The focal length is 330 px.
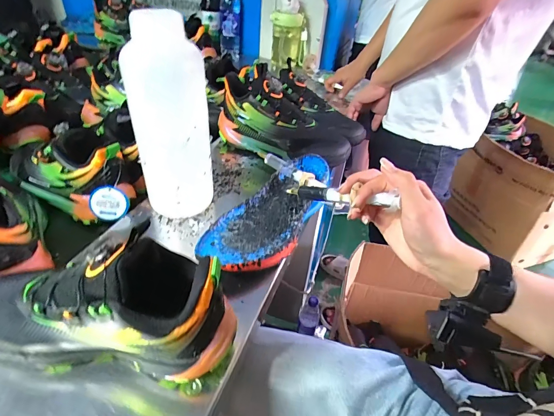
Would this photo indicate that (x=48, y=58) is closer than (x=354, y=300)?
Yes

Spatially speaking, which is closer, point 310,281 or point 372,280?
point 372,280

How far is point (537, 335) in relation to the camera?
322 mm

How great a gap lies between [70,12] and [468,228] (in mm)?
2013

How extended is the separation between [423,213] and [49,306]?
33.3cm

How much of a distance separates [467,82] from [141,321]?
0.687 metres

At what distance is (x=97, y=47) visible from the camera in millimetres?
1120

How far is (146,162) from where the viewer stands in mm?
425

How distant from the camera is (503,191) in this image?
4.537 feet

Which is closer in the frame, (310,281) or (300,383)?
(300,383)

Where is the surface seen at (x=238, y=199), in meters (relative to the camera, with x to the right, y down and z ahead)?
(-0.061, -0.014, 0.524)

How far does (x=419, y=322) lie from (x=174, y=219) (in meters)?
0.890

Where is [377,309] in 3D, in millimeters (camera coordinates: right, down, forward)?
(304, 308, 1013)

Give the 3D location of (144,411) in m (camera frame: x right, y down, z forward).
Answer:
(-0.139, 0.213, 0.349)

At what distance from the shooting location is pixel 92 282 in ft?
0.828

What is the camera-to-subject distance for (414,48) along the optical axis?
59.8 centimetres

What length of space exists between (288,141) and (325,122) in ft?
0.330

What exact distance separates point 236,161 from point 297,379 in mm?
383

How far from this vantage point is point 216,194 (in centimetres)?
52.7

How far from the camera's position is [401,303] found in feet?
3.294

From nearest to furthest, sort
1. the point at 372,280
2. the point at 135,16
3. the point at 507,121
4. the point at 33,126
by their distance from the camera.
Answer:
1. the point at 135,16
2. the point at 33,126
3. the point at 372,280
4. the point at 507,121

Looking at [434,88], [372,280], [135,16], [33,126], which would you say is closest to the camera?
[135,16]

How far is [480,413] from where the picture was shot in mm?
254
